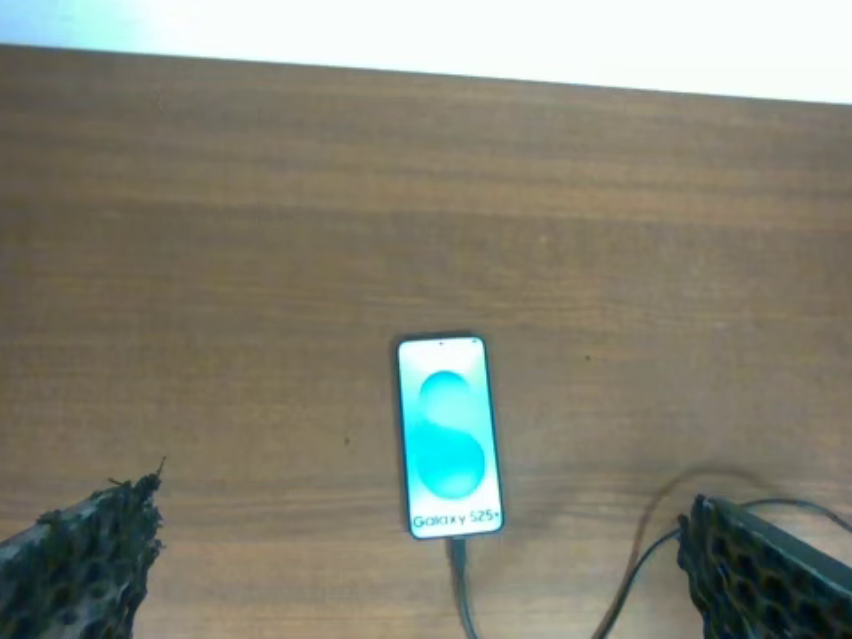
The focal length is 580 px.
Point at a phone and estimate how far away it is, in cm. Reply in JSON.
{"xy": [453, 490], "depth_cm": 46.1}
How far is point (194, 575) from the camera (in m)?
0.429
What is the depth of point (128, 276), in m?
0.481
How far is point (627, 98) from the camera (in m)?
0.585
